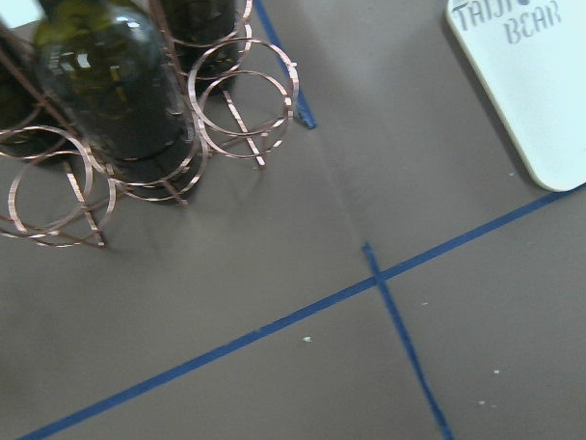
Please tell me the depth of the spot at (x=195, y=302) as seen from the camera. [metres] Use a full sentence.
The spot at (x=195, y=302) is at a depth of 0.434 metres.
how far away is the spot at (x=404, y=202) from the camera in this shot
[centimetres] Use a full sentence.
In this image, the depth of the spot at (x=404, y=202) is roughly 47.8 centimetres.
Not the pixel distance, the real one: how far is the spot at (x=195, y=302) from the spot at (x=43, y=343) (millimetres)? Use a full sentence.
A straight line from the spot at (x=195, y=302) to the spot at (x=43, y=343) would be 139 millimetres long.
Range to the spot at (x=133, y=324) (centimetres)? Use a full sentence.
The spot at (x=133, y=324) sits 42.4 centimetres from the camera.
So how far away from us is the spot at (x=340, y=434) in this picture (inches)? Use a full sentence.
In camera coordinates, the spot at (x=340, y=434) has a depth of 17.1 inches.
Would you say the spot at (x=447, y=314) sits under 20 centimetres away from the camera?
No.
